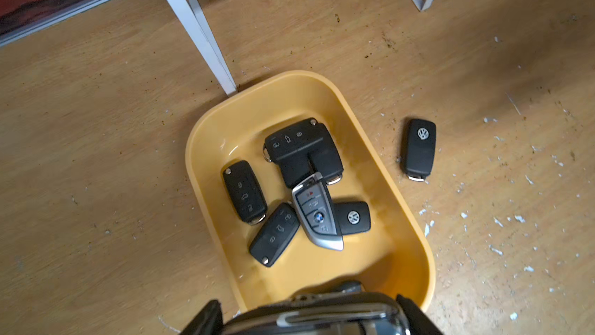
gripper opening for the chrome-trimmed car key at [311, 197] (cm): 3.5
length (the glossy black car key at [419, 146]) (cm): 6.8
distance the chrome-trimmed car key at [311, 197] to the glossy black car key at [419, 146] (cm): 13.7
